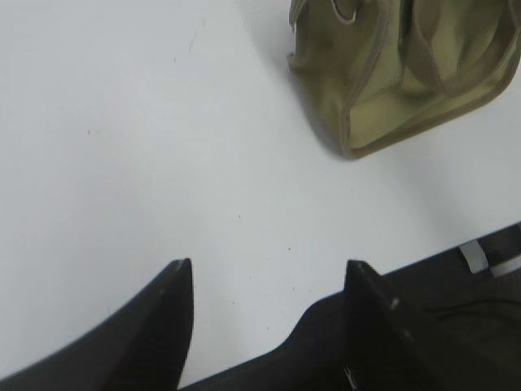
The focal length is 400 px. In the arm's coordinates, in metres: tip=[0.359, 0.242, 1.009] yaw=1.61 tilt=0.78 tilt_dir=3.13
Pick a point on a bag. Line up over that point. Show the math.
Bag: at (386, 69)
Where the gripper would land: (249, 333)
Error right in the image ≈ 0.109 m
Error up in the image ≈ 0.204 m
Image right, in the arm's axes = (cos(yaw), sin(yaw)) = (cos(1.61), sin(1.61)) = (-0.039, 0.999)
Image up, in the arm's axes = (-sin(yaw), cos(yaw)) = (-0.999, -0.039)
Move = error right · image right + error up · image up = 0.109 · (-0.039, 0.999) + 0.204 · (-0.999, -0.039) = (-0.208, 0.101) m
New position = tip + move = (0.359, 0.242) + (-0.208, 0.101) = (0.151, 0.343) m
Distance to move = √((-0.208)² + 0.101²) = 0.231 m
Lined up before the move (within 0.02 m)? 0.231 ≥ 0.02, so no
